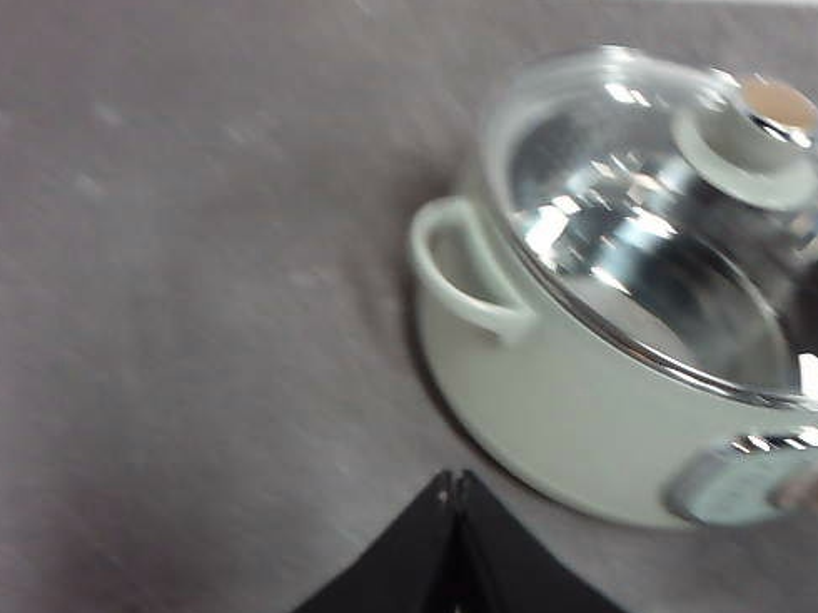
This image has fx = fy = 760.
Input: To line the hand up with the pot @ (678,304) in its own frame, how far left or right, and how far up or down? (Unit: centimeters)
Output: right 14.2 cm, then down 7.4 cm
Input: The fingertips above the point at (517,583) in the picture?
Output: yes
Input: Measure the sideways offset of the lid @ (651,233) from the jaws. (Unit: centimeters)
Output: right 12.1 cm
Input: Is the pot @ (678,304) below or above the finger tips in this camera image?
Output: above
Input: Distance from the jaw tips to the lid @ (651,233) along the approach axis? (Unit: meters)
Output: 0.345 m
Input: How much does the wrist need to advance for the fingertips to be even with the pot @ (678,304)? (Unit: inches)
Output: 13.6 in
